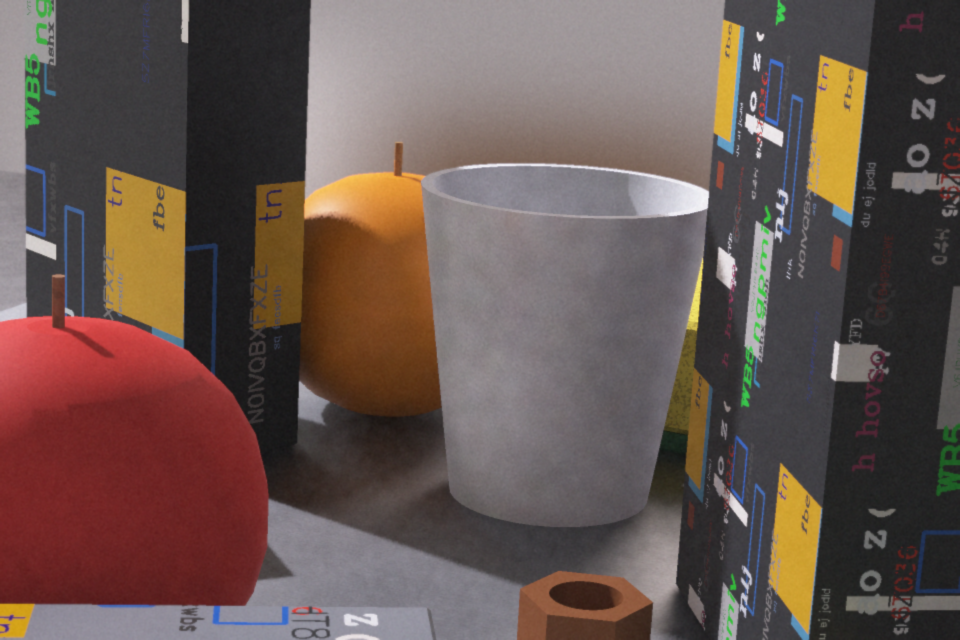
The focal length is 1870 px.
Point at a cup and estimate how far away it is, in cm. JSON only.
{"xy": [558, 332], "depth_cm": 47.3}
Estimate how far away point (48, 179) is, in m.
0.56
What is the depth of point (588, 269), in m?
0.47
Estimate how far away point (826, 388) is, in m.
0.35
